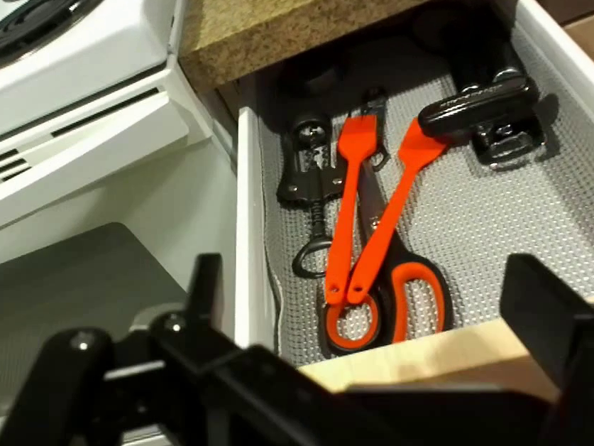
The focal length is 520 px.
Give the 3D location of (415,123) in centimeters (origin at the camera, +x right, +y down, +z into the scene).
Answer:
(10.5, -8.9, 47.0)

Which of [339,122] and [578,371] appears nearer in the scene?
[578,371]

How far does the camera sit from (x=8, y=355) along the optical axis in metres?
0.701

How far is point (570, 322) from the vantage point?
13.0cm

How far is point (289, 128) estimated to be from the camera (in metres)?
0.505

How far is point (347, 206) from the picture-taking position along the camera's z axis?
0.417 metres

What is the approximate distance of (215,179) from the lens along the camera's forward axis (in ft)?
1.647

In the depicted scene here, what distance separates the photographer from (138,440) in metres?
0.948

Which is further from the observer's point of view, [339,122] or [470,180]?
[339,122]

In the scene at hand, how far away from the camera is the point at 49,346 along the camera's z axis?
104 mm

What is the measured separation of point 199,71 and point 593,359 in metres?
0.399

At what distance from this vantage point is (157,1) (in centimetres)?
43.8

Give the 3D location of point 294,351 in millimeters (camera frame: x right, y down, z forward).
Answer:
(-2, 90, 365)

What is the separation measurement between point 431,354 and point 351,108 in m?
0.343

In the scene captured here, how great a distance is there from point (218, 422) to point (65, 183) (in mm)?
402

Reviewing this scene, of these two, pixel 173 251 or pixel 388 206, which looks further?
pixel 173 251

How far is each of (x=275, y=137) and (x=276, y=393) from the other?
0.450m
